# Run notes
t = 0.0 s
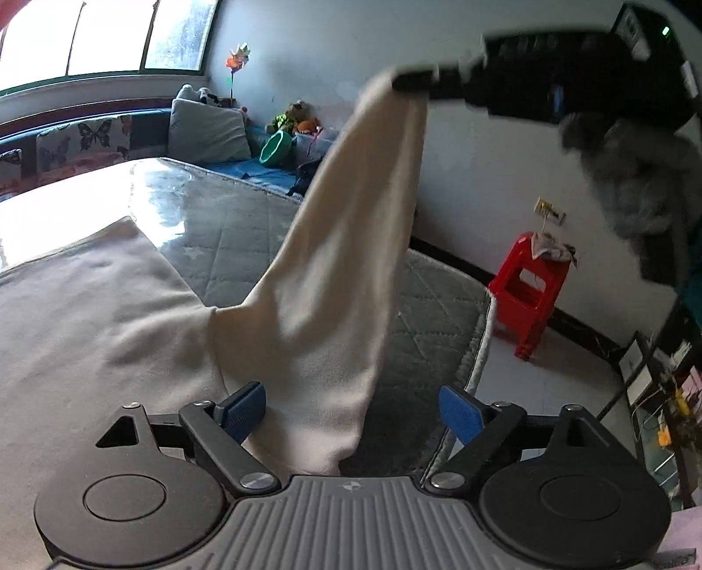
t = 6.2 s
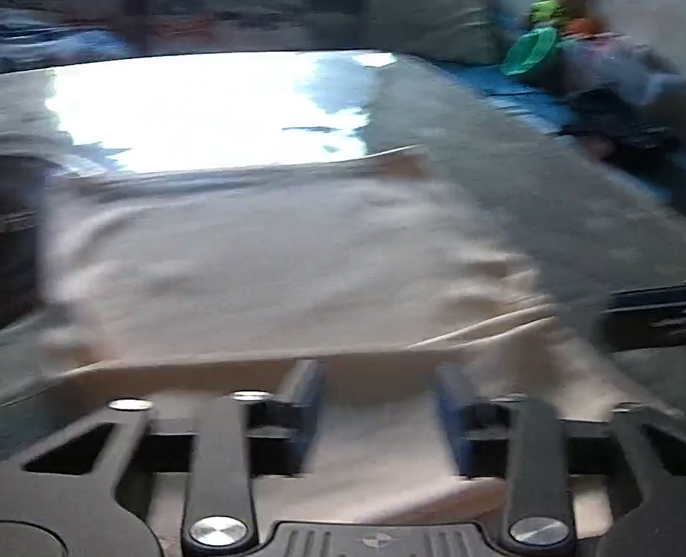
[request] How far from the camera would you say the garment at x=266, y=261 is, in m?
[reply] 0.31 metres
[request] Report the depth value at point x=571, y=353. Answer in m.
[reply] 0.28 metres
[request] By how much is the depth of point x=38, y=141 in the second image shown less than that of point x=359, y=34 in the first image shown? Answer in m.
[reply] 1.18 metres
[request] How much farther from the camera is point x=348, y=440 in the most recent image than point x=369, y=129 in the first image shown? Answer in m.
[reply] 0.05 metres
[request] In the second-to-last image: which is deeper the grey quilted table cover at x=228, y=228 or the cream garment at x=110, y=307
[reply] the grey quilted table cover
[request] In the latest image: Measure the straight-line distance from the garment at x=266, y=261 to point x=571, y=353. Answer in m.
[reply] 0.18 metres
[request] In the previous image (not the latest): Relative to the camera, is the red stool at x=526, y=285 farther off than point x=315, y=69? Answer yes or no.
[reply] no
